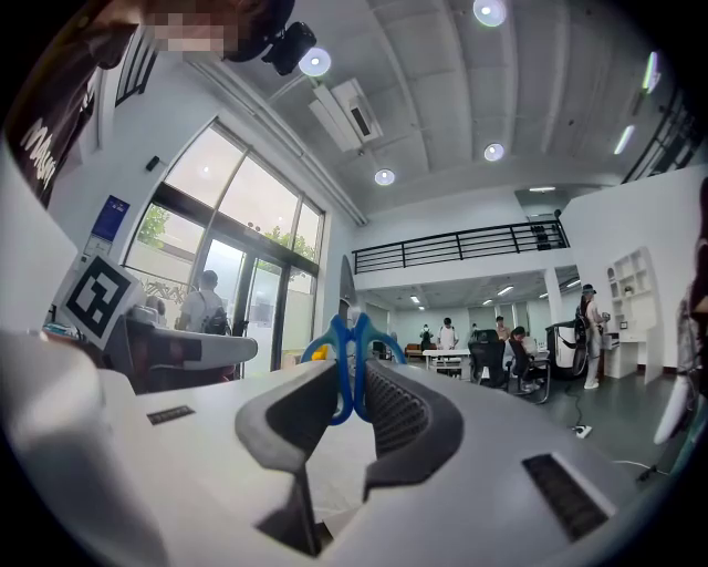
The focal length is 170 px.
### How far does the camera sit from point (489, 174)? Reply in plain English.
Somewhere near 11.9 ft.

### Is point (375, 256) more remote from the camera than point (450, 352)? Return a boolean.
true

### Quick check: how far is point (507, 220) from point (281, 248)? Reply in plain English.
17.8 ft or so.

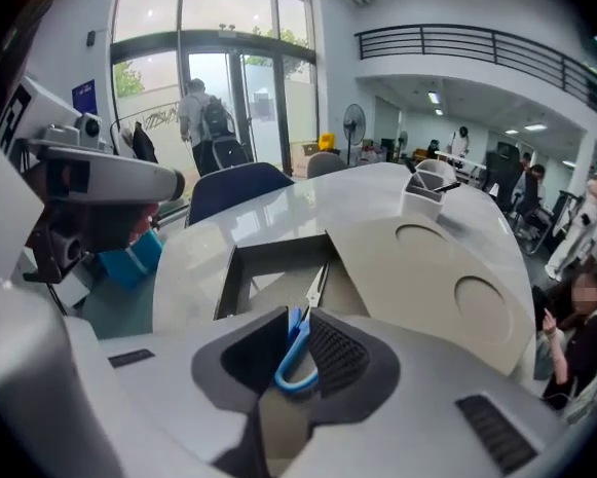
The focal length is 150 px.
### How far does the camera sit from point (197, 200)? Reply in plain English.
Somewhere near 1.3 ft.

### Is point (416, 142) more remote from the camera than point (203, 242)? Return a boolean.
true

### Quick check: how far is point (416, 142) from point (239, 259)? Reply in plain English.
23.6 ft or so.

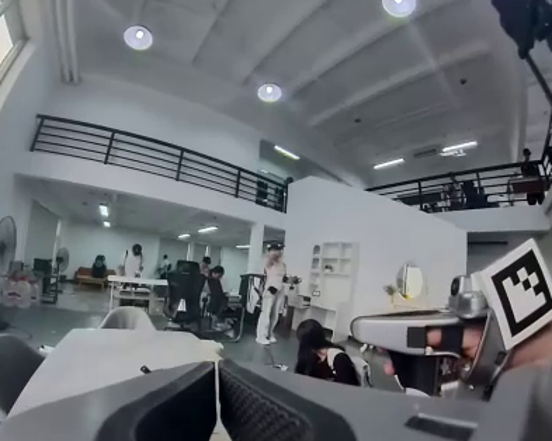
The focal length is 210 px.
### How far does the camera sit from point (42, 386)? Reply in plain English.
Somewhere near 0.7 ft.

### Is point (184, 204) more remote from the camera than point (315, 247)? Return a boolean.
false

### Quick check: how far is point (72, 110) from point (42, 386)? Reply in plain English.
16.4 ft or so.

